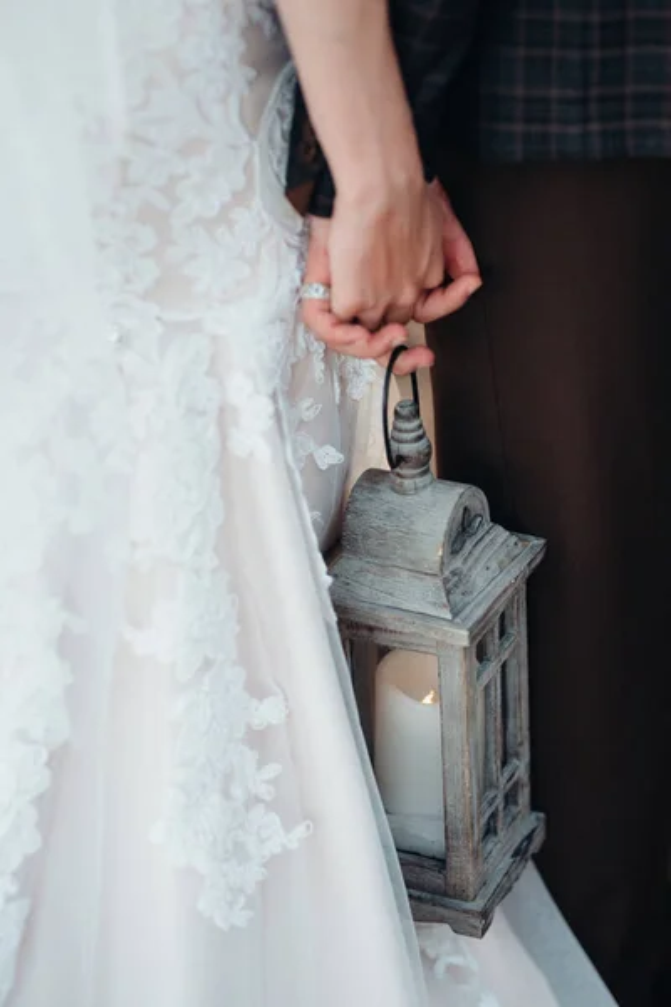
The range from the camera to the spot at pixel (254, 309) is 1102 mm.
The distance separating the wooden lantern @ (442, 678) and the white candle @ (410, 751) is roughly 74 mm.
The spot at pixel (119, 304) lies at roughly 1078 mm from the camera.
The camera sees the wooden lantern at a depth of 1171 mm.
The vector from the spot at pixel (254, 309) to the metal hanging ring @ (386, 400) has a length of 121 mm.
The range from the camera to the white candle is 1225 mm.
